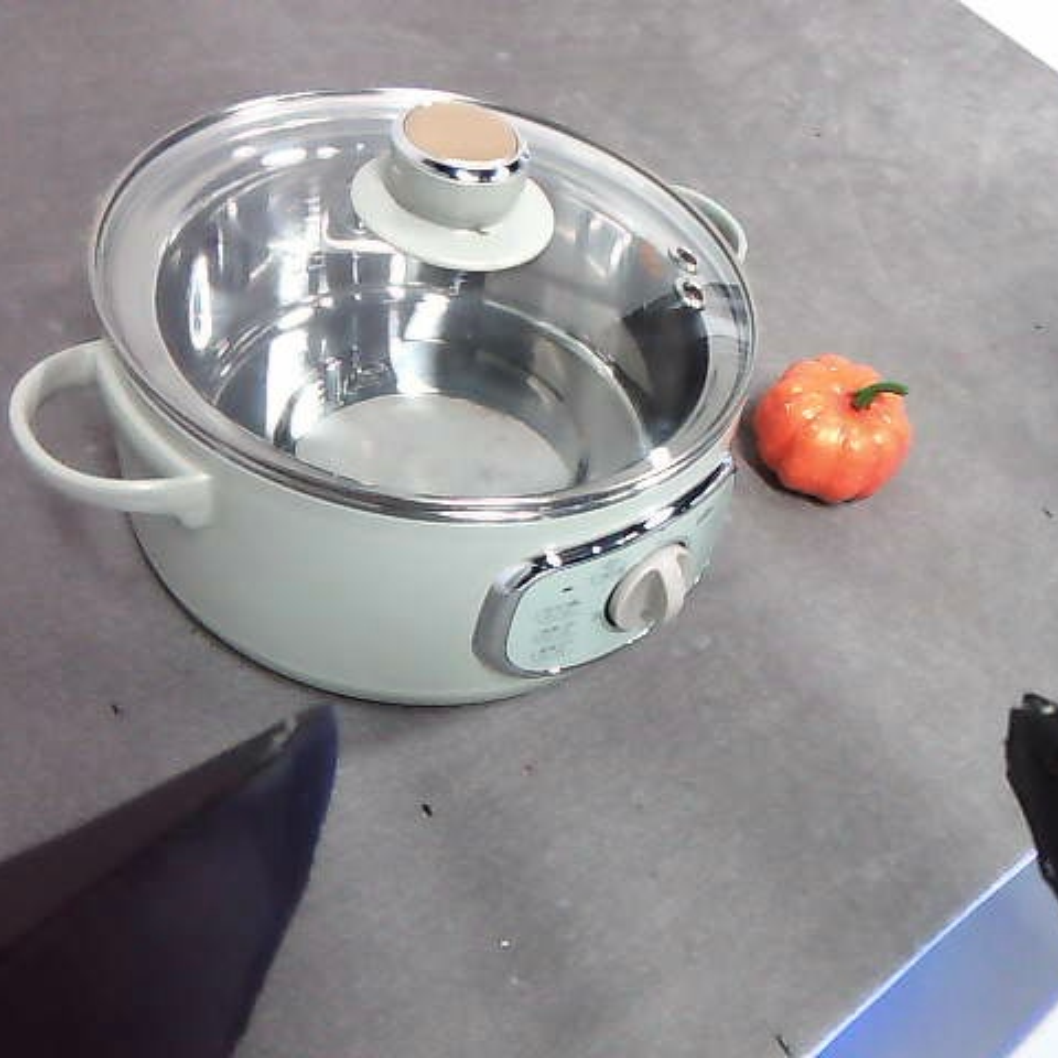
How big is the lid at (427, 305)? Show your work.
Physical size ≈ 24.1 cm
Edges: (98, 234), (749, 375)
Size in pixels = sqrt((749 - 98)^2 + (375 - 234)^2) = 666 px
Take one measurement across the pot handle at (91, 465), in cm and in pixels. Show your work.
Physical size ≈ 3.3 cm
Edges: (60, 490), (144, 426)
Size in pixels = sqrt((144 - 60)^2 + (490 - 426)^2) = 106 px
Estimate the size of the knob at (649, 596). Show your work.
Physical size ≈ 3.8 cm
Edges: (619, 627), (689, 557)
Size in pixels = sqrt((689 - 619)^2 + (627 - 557)^2) = 99 px
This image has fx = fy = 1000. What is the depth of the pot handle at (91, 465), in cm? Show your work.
Depth = focal length * physical size / size in pixels = 1000 * 3.3 / 106 = 31.1 cm
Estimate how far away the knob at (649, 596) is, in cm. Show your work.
Depth = focal length * physical size / size in pixels = 1000 * 3.8 / 99 = 38.4 cm
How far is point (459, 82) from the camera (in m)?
0.735
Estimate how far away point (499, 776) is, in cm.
40.6
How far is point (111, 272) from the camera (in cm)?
34.3
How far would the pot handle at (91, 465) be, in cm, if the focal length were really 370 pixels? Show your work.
Depth = focal length * physical size / size in pixels = 370 * 3.3 / 106 = 11.5 cm
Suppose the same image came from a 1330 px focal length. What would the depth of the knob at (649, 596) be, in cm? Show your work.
Depth = focal length * physical size / size in pixels = 1330 * 3.8 / 99 = 51.1 cm
